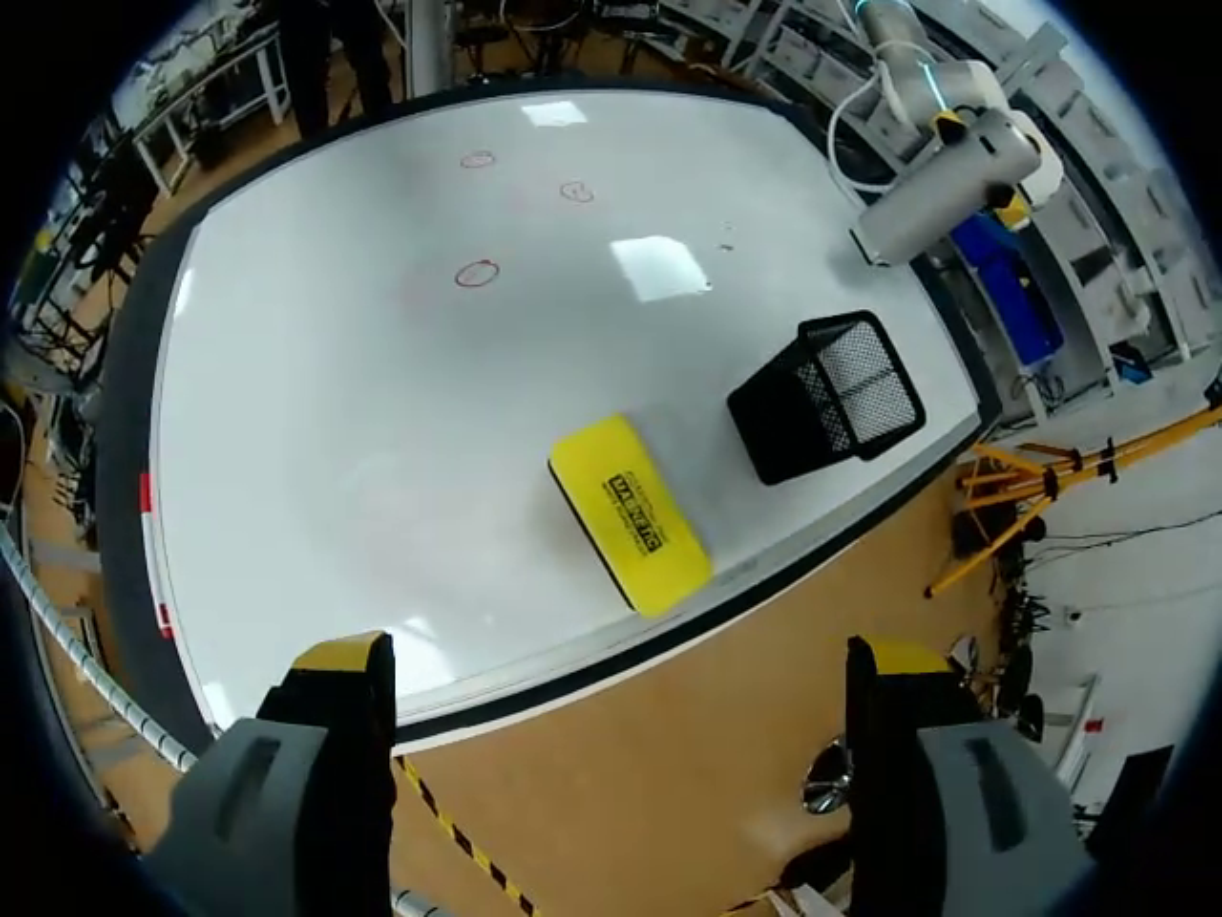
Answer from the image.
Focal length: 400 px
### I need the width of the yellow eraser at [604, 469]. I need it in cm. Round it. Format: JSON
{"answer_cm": 5}

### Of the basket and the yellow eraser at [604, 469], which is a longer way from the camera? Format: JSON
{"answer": "yellow eraser"}

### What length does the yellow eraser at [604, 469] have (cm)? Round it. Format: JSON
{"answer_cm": 11}

